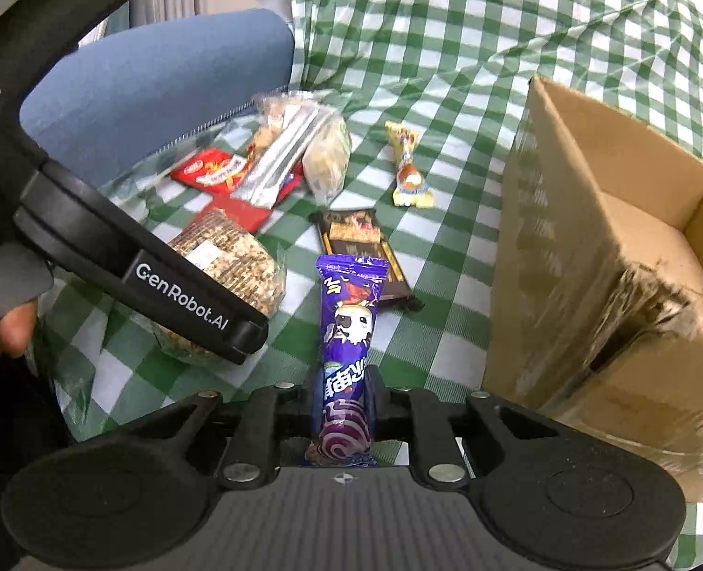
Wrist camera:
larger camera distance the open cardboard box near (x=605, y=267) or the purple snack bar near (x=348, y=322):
purple snack bar
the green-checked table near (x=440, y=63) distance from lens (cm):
49.0
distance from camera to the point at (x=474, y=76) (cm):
44.8
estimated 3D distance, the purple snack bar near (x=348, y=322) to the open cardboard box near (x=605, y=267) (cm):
10.3
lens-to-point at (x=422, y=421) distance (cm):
7.8
